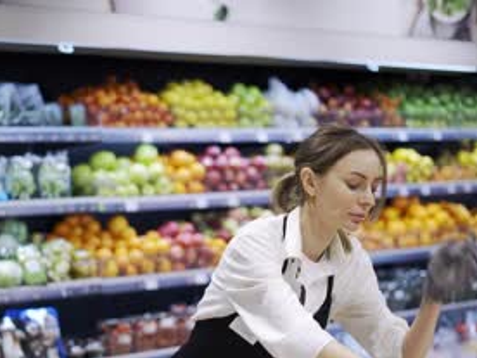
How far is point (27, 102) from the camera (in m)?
4.977
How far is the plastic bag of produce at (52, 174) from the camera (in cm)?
502.7
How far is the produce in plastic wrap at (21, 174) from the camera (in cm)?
492.2
